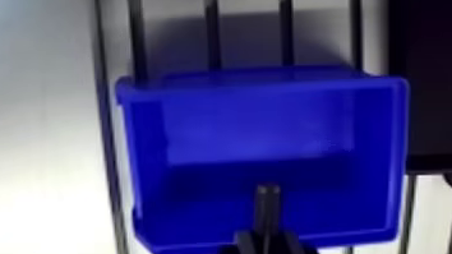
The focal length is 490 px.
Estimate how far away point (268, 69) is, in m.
0.31
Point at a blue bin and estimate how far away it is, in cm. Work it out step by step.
Location: (296, 127)
Edges: (132, 169), (405, 149)
Size in pixels = sqrt((405 - 132)^2 + (169 - 149)^2) = 274 px
True size: about 17.0 cm
Depth = focal length * true size / size in pixels = 490 * 17.0 / 274 = 30.4 cm
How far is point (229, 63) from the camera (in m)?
0.32
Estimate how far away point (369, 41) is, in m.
0.31
